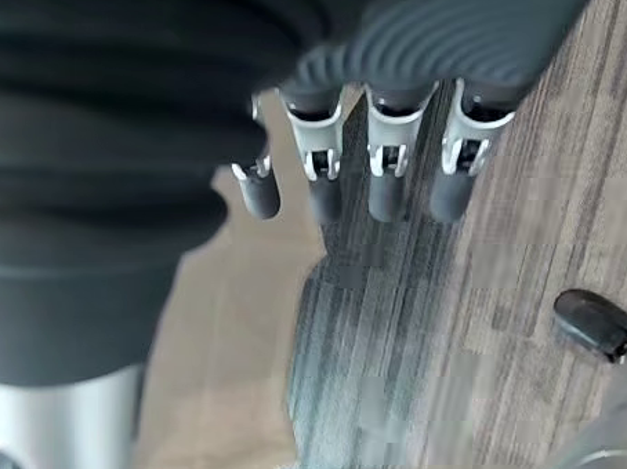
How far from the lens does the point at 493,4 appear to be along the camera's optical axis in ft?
0.274

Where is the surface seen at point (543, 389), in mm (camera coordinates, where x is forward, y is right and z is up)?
(597, 329, -222)

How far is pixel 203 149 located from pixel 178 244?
19 mm

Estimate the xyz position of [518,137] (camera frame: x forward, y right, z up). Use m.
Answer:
(0.654, 0.299, 0.140)

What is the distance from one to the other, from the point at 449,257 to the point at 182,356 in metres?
0.447

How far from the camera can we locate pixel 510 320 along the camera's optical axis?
633mm

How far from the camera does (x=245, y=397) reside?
52.1 centimetres

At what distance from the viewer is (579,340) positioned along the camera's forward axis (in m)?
0.562

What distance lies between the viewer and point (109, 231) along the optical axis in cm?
7.4

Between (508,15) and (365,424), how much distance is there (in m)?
0.788

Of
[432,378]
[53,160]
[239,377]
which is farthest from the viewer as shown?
[432,378]

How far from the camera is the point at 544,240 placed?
0.618 meters

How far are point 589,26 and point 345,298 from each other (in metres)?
0.540

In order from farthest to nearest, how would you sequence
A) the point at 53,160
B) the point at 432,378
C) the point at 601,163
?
the point at 432,378 → the point at 601,163 → the point at 53,160

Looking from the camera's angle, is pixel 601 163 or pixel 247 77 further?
pixel 601 163

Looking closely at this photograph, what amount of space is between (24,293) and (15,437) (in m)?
0.041

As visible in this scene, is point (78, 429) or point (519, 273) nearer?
point (78, 429)

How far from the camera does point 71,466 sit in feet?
0.323

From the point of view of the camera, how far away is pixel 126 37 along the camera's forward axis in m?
0.061

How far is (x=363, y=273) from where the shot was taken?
795 millimetres

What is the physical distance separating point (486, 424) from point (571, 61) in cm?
53.2

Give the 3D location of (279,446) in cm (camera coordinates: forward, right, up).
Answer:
(55.3, -4.6, -28.4)
